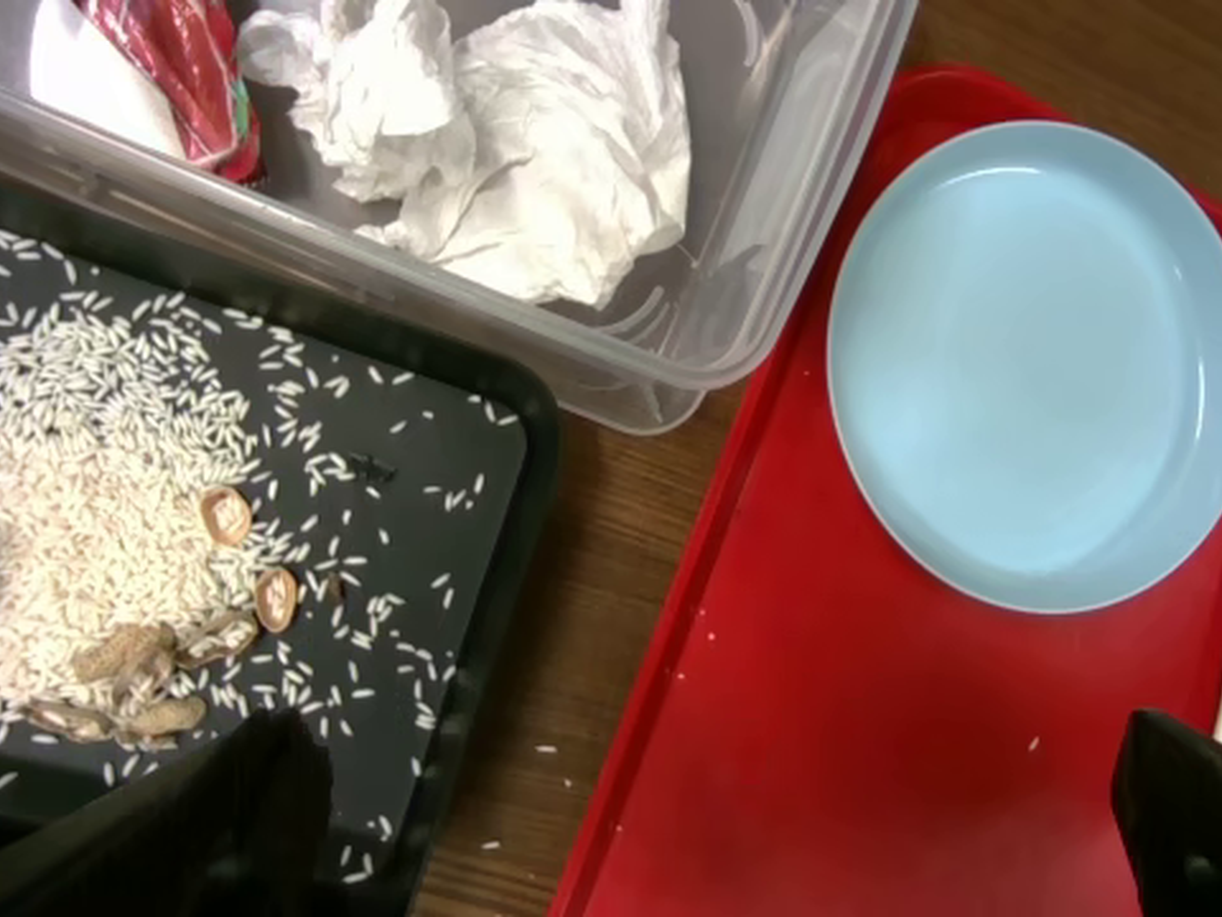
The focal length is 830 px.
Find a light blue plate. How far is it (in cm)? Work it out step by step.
Position in the image: (1045, 362)
Edges: (1042, 123), (1042, 612)
Size in the image = 612 - 123 = 489 px
Physical size ≈ 18.6 cm
Distance from the camera = focal length · physical size / size in the image = 830 · 18.6 / 489 = 31.6 cm
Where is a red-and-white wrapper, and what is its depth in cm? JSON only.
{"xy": [174, 64], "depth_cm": 24.5}
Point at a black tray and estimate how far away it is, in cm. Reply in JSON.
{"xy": [454, 513], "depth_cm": 27.4}
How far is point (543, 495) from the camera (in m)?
0.27
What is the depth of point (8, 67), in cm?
24.5
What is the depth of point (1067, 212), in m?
0.33
